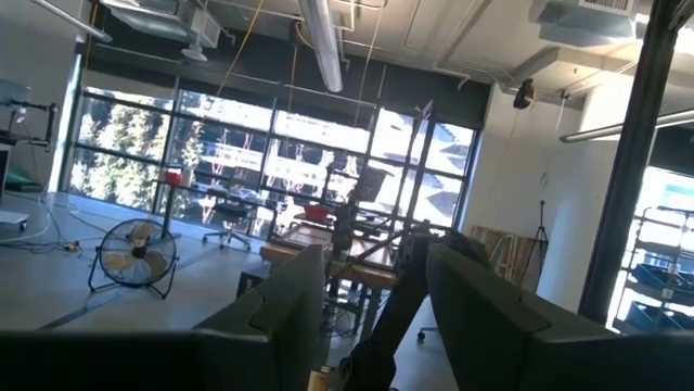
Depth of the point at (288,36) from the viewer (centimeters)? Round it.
464 centimeters
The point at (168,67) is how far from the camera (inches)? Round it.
184 inches
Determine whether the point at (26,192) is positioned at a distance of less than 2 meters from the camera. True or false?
False
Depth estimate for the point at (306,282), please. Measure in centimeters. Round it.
8 centimeters
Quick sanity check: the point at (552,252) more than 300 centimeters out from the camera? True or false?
True
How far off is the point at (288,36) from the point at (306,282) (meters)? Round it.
5.11 meters
